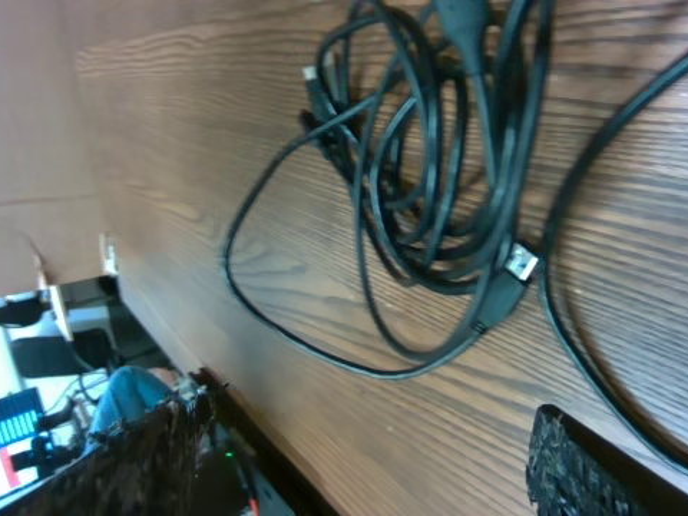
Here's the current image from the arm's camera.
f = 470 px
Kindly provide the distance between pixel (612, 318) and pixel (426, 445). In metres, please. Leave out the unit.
0.142
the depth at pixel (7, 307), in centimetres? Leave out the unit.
120.3
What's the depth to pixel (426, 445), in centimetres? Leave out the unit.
26.2
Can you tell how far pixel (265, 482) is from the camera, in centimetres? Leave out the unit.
41.2
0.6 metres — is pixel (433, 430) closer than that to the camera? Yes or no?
yes
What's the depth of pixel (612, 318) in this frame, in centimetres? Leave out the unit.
16.0
